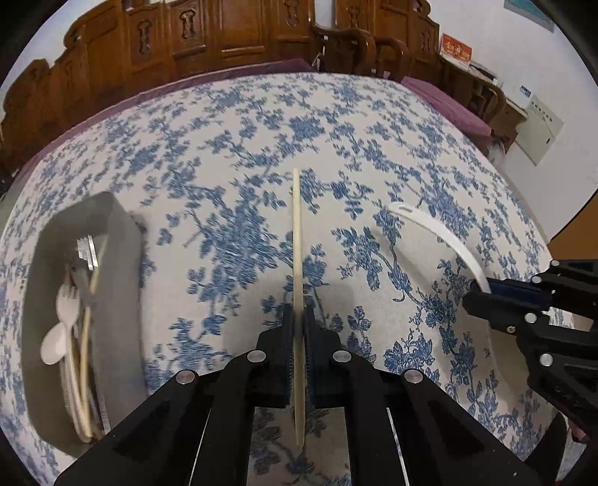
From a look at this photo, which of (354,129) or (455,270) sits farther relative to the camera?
(354,129)

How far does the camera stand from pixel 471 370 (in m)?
0.136

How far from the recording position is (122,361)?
103 mm

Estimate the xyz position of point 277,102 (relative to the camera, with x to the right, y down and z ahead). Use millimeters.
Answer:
(-36, -251, 320)

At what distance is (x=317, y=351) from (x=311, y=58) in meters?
1.187

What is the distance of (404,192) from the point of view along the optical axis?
8.95 inches

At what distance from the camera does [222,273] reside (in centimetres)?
17.0

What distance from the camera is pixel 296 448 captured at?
4.36 inches

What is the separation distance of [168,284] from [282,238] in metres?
0.101

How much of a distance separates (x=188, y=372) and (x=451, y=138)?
49.5cm

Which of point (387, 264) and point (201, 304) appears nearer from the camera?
point (201, 304)

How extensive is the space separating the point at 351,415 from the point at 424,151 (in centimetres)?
34.8

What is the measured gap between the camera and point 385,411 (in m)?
0.051

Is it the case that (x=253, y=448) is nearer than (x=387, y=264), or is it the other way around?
(x=253, y=448)

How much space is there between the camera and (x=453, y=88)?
0.823m

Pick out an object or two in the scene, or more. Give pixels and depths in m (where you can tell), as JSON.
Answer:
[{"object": "white plastic spoon", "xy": [56, 344]}, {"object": "white fork", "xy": [67, 299]}, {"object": "cream cloth", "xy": [232, 157], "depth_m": 0.238}]

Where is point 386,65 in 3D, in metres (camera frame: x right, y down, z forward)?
(0.298, -0.641, 0.541)

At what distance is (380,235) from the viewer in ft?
0.644
